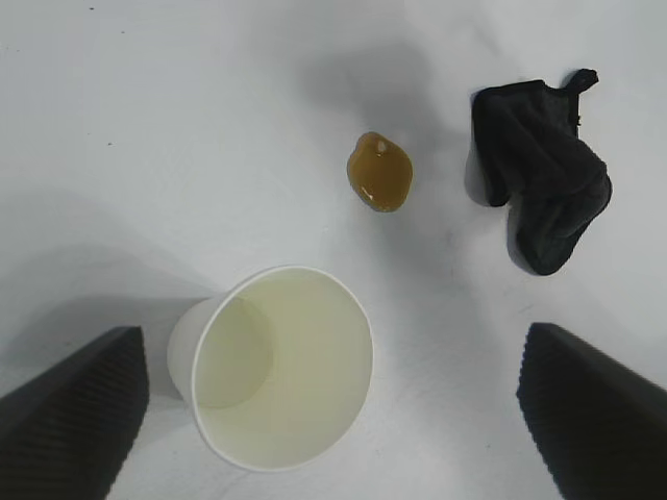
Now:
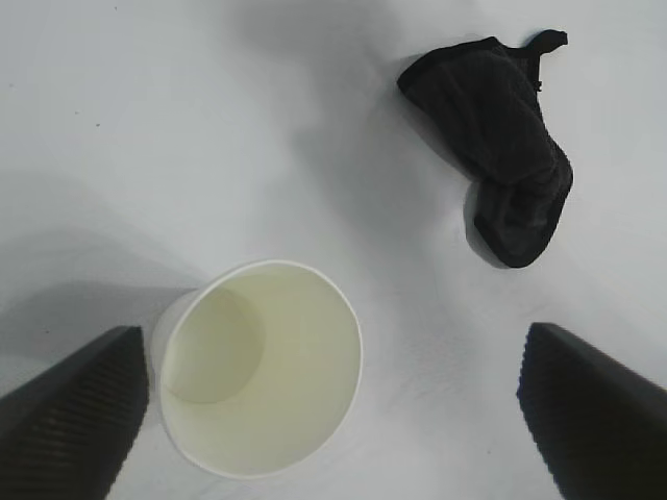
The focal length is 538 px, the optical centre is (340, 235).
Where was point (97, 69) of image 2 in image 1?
[109, 91]
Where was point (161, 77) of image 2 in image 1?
[169, 98]
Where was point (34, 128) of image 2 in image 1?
[52, 149]
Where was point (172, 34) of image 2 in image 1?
[178, 57]
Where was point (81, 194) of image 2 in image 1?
[98, 210]
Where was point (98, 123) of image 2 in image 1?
[112, 142]
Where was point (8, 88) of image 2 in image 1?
[27, 111]
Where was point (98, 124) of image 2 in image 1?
[112, 143]
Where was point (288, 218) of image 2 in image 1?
[292, 228]
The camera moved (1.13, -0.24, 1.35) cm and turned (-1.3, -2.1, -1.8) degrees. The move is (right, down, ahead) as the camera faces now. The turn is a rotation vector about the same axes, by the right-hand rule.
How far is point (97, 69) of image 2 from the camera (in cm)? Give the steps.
Match in image 1: (109, 91)
Lens distortion: small
With the camera's turn undone = (109, 91) rotated by (1.3, 2.1, 1.8) degrees = (135, 73)
Disparity in x = 135 - 97 = 38 px
Pixels from centre = 135 - 340 = -205 px
Depth = (focal length × move right - pixels from centre × move ahead) / disparity = (538 × 1.13 - (-205) × 1.35) / 38 = (607.94 - (-276.75)) / 38 = 884.69 / 38 = 23.3 cm
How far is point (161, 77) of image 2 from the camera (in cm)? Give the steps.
Match in image 1: (169, 98)
Lens distortion: small
With the camera's turn undone = (169, 98) rotated by (1.3, 2.1, 1.8) degrees = (194, 81)
Disparity in x = 194 - 161 = 33 px
Pixels from centre = 194 - 340 = -146 px
Depth = (focal length × move right - pixels from centre × move ahead) / disparity = (538 × 1.13 - (-146) × 1.35) / 33 = (607.94 - (-197.1)) / 33 = 805.04 / 33 = 24.4 cm
